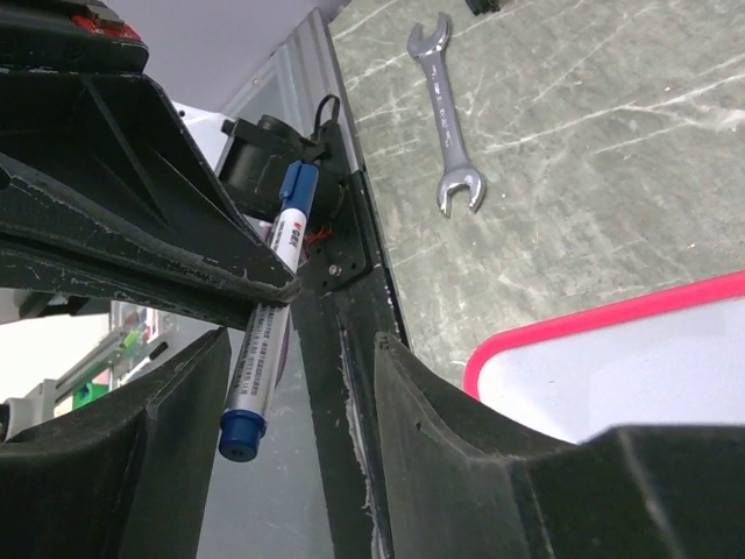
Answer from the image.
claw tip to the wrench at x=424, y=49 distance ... 44.3 centimetres
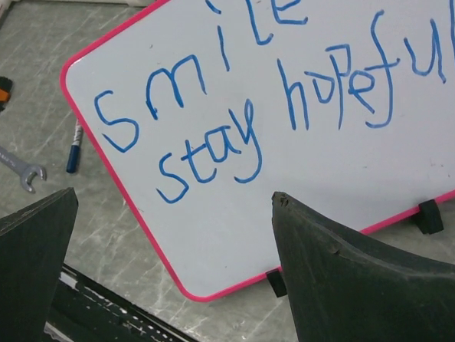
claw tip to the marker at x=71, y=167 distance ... 37.5 centimetres
